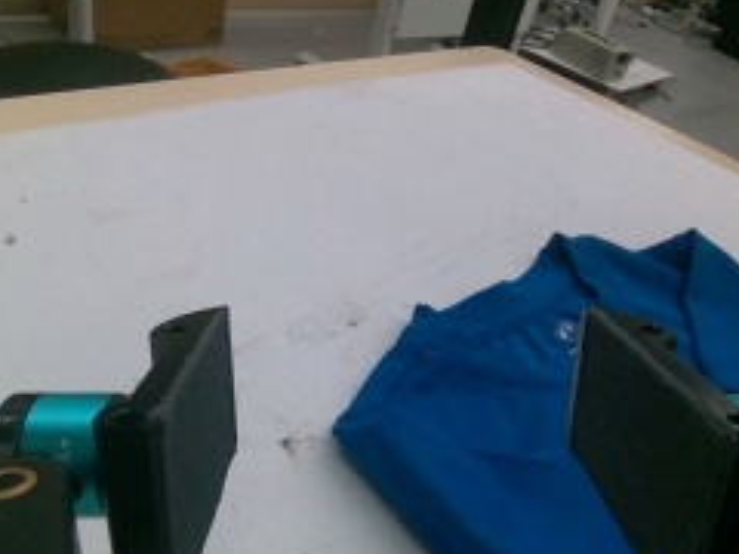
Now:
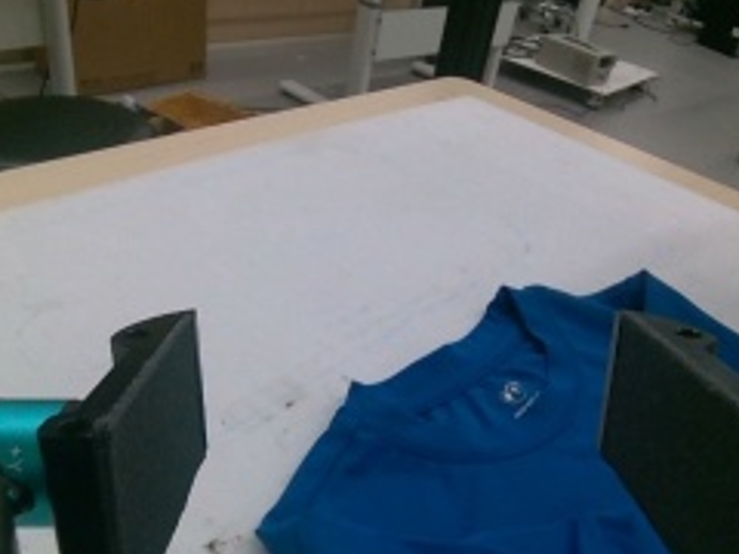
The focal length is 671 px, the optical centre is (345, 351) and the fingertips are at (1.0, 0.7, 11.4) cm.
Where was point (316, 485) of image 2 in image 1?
[385, 395]
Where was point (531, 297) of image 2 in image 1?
[582, 246]
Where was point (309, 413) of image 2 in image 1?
[373, 333]
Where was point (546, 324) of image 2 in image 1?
[597, 273]
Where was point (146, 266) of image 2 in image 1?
[205, 188]
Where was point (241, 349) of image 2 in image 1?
[303, 270]
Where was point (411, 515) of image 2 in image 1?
[476, 430]
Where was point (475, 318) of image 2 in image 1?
[528, 262]
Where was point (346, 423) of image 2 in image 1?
[414, 340]
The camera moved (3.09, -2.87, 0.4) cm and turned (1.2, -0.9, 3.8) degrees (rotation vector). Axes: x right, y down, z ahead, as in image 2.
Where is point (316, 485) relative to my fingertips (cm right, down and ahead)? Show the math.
In image 1: (385, 395)
Lens distortion: small
With the camera's turn undone = (385, 395) rotated by (-1.2, 0.9, -3.8) degrees = (399, 406)
Parallax in x = 399 − 316 = 83 px
Pixels from centre = 399 − 345 = 54 px
Depth = (focal length × move right − pixels from centre × move ahead) ÷ parallax = (671 × 3.09 − 54 × 0.4) ÷ 83 = (2073.39 − 21.6) ÷ 83 = 2051.79 ÷ 83 = 24.7 cm
Right of the camera = (x − centre x) × depth ÷ focal length = (316 − 345) × 24.7 ÷ 671 = -1.1 cm
Down from the camera = (y − centre y) × depth ÷ focal length = (485 − 351) × 24.7 ÷ 671 = 4.9 cm
Offset = (right, down, depth) − fingertips = (-1.1, 4.9, 24.7) − (1.0, 0.7, 11.4) = (-2.1, 4.2, 13.3) cm
Would closing now pinch that exact spot? no
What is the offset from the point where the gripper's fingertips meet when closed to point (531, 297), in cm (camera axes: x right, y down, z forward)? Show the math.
In image 1: (582, 246)
Lens distortion: small
With the camera's turn undone = (582, 246) rotated by (-1.2, 0.9, -3.8) degrees = (586, 244)
Parallax in x = 586 − 531 = 55 px
Pixels from centre = 586 − 345 = 241 px
Depth = (focal length × move right − pixels from centre × move ahead) ÷ parallax = (671 × 3.09 − 241 × 0.4) ÷ 55 = (2073.39 − 96.4) ÷ 55 = 1976.99 ÷ 55 = 35.9 cm
Right of the camera = (x − centre x) × depth ÷ focal length = (531 − 345) × 35.9 ÷ 671 = 10.0 cm
Down from the camera = (y − centre y) × depth ÷ focal length = (297 − 351) × 35.9 ÷ 671 = -2.9 cm
Offset = (right, down, depth) − fingertips = (10.0, -2.9, 35.9) − (1.0, 0.7, 11.4) = (9.0, -3.6, 24.5) cm
Would closing now pinch that exact spot? no
